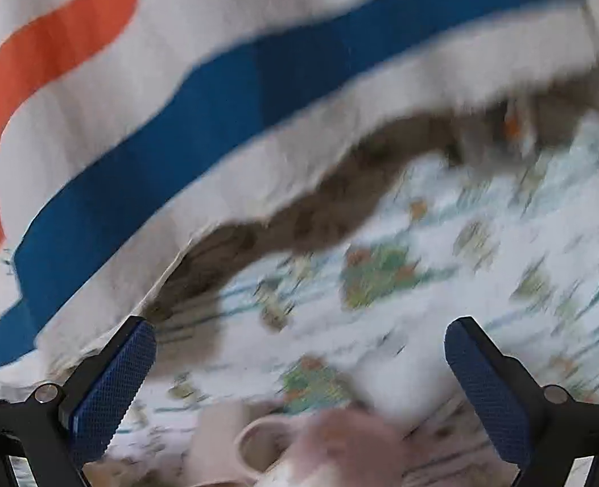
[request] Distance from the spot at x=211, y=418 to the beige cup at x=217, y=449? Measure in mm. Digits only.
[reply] 43
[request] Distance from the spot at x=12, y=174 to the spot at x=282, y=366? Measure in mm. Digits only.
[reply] 313
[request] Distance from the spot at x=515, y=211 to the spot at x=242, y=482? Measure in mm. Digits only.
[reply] 325
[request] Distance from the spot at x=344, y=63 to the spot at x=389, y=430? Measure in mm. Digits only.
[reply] 286
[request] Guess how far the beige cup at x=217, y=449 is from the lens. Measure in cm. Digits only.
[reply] 24.3
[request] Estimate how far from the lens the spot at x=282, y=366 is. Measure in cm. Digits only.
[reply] 35.1
